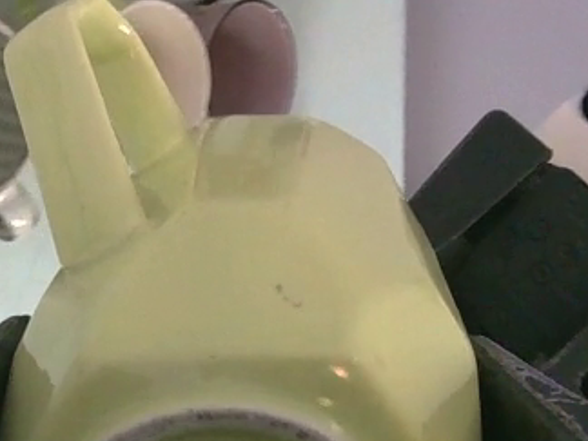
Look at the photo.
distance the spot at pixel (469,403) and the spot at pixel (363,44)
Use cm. It's about 65.5 centimetres.
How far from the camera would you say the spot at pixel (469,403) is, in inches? I'd estimate 4.4 inches.
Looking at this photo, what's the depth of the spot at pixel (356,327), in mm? Roughly 98 millimetres.
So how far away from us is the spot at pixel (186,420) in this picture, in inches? It's 3.5 inches away.
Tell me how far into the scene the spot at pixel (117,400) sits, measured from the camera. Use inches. The spot at pixel (117,400) sits about 3.5 inches away.
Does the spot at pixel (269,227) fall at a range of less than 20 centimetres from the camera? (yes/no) Yes.
